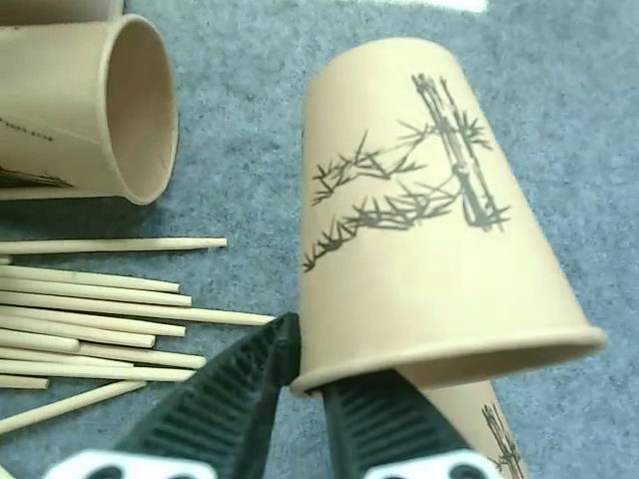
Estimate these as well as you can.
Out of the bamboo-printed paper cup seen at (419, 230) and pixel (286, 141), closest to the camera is the bamboo-printed paper cup seen at (419, 230).
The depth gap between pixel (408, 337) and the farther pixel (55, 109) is 66 mm.
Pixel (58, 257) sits 206 mm from the camera.
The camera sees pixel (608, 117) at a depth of 268 mm.
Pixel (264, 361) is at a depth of 106 mm.
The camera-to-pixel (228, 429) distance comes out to 85 mm.
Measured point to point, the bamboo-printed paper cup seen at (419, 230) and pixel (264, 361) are 47 mm apart.
